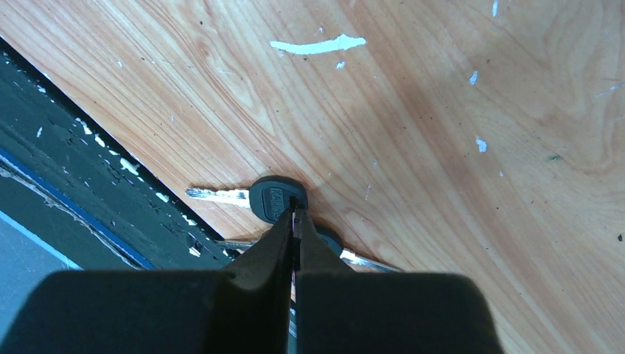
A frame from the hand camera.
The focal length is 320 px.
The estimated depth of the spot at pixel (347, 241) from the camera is 0.162 m.
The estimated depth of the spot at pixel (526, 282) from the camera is 0.152 m.
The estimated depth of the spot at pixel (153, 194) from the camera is 0.175 m.
